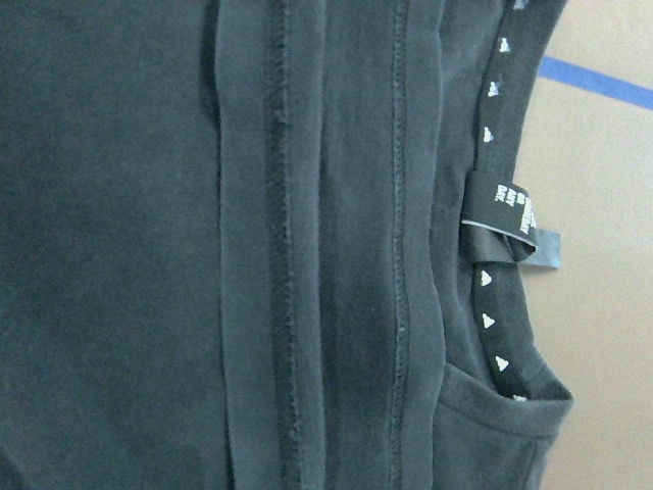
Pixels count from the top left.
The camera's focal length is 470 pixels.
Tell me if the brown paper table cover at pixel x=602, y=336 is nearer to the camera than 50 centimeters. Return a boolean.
True
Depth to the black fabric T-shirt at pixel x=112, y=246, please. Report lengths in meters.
0.136 meters
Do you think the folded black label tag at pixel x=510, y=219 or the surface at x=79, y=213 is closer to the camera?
The surface at x=79, y=213
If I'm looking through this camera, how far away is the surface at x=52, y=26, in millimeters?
129 millimeters
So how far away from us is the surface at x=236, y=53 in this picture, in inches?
5.7 inches
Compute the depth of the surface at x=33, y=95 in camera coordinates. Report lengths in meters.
0.127 meters
